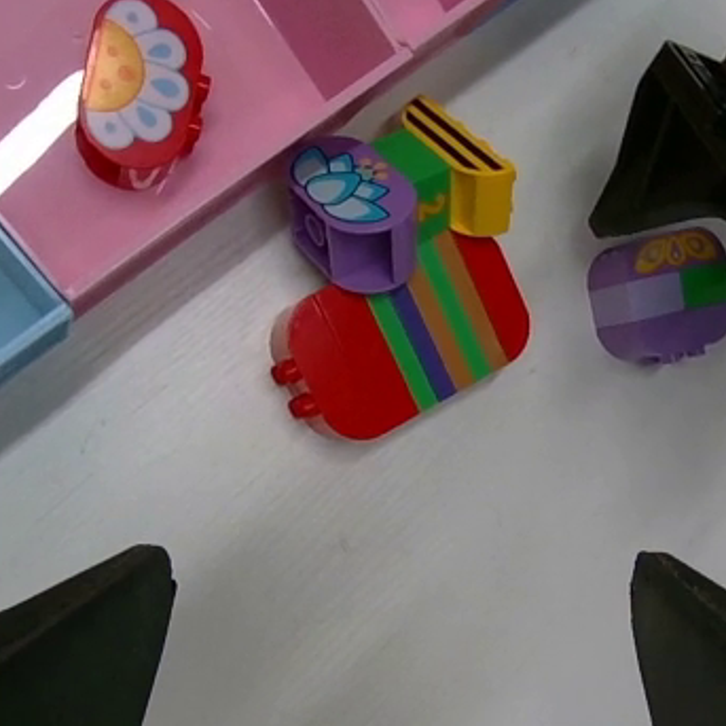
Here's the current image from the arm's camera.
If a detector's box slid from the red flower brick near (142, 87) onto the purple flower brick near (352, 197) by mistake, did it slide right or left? right
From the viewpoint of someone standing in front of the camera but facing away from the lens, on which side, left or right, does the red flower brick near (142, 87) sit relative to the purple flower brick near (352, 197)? left
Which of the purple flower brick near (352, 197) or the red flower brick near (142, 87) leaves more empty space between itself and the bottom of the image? the red flower brick
